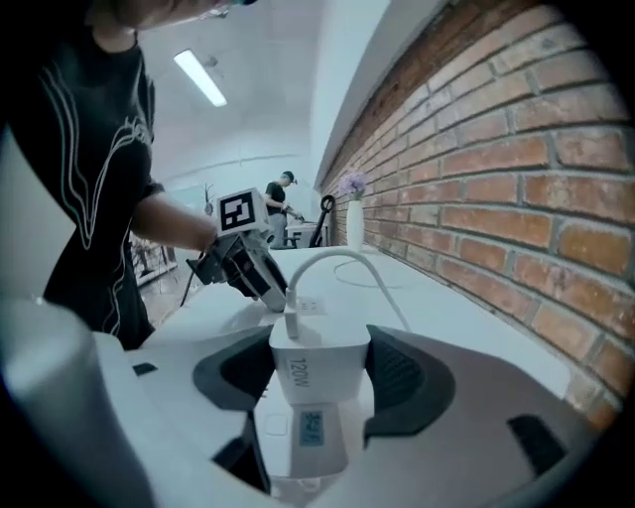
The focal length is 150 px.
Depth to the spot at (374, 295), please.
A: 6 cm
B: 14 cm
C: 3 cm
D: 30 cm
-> D
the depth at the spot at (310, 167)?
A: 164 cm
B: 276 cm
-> B
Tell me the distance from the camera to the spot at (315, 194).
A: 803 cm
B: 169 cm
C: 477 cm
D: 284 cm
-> D
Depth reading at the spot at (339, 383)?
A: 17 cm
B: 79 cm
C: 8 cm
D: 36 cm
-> C
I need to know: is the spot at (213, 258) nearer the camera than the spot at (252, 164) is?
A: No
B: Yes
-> B
